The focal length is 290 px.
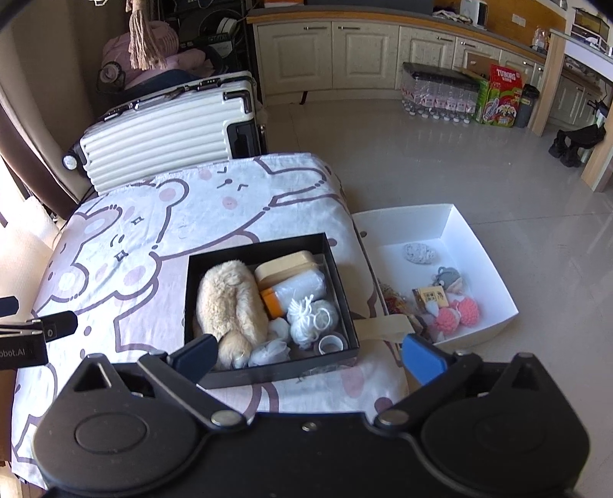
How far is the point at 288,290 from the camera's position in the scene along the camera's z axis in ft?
1.22

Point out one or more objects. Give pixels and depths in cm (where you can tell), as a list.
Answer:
- tan case (285,264): 39.7 cm
- tape roll (331,344)
- small yellow box (430,297): 57.0 cm
- white suitcase (165,126): 54.6 cm
- white tray (475,245): 55.0 cm
- beige fluffy toy (226,302): 32.8 cm

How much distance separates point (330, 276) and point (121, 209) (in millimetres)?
548

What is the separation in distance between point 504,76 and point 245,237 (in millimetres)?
1576

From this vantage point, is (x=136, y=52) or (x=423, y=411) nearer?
(x=423, y=411)

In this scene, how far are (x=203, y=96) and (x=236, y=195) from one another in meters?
0.26

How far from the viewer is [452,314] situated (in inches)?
20.43

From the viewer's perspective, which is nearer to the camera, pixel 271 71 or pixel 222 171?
pixel 222 171

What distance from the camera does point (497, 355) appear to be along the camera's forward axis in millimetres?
489

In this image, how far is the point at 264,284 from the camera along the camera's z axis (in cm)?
38.7

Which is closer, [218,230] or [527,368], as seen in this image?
[527,368]

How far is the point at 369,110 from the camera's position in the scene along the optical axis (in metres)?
1.26

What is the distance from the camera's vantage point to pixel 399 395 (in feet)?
1.08

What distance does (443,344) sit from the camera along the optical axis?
428 millimetres

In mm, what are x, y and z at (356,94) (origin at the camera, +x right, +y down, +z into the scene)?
(238, -918, 1320)

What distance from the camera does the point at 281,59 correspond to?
3.689 ft

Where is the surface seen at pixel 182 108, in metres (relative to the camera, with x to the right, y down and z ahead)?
(-0.294, -0.353, 0.524)

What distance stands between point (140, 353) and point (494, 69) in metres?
1.79
